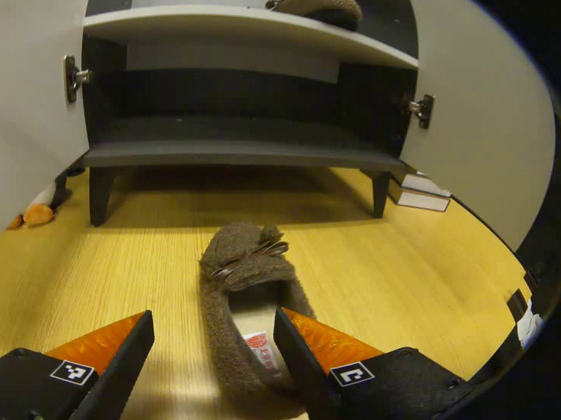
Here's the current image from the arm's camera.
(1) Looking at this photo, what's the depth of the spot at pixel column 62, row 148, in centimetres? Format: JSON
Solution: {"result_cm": 16.2}
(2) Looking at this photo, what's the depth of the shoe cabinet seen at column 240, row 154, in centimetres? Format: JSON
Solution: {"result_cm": 25.7}
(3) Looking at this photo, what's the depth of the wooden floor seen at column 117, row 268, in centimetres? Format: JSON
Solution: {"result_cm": 20.3}
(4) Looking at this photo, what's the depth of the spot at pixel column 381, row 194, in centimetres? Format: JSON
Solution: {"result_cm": 36.9}
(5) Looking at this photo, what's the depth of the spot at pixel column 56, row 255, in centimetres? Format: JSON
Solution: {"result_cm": 18.8}
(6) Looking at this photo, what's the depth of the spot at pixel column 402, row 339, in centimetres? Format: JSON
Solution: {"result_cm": 19.9}
